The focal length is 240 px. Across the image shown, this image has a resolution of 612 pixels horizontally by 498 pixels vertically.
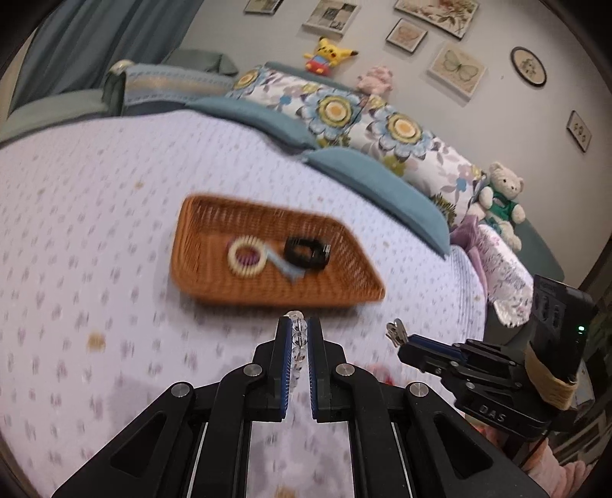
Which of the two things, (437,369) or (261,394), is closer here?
(261,394)

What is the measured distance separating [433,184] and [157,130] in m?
1.08

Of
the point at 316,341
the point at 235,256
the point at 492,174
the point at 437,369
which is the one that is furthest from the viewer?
the point at 492,174

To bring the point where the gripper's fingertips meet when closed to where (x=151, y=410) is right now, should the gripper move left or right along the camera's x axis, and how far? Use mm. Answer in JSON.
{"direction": "left", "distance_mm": 45}

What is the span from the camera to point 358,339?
32.3 cm

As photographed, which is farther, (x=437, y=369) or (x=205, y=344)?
(x=205, y=344)

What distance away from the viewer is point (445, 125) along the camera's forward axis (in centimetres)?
95.2

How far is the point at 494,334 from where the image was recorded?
43.6 cm

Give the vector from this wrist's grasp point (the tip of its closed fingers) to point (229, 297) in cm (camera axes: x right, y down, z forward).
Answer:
(-7.1, 0.1, 9.4)

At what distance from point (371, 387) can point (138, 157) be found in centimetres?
63.3

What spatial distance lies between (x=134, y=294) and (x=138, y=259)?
0.195ft

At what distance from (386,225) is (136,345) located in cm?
71.9

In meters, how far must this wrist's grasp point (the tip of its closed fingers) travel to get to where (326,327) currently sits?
0.20

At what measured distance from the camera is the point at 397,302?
1.429 feet

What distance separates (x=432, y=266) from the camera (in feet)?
2.16

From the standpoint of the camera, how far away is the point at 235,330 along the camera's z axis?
0.26 metres

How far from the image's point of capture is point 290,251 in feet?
1.16

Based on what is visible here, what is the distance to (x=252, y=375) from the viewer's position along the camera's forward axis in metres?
0.07

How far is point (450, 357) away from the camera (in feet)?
0.48

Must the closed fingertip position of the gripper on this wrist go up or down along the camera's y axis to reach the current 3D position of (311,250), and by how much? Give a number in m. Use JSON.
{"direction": "up", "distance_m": 0.054}

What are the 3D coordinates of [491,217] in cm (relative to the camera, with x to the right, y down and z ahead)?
(98.4, -22.9, 91.3)

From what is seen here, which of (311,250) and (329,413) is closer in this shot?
(329,413)

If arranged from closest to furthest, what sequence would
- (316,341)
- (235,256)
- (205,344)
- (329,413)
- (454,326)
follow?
1. (329,413)
2. (316,341)
3. (205,344)
4. (235,256)
5. (454,326)

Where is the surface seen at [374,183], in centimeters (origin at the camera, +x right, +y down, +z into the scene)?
(26.2, -27.8, 77.9)

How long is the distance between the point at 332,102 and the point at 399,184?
1.693 feet

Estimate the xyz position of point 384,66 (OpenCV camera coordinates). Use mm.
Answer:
(474, -1100, 930)

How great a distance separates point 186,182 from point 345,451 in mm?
532
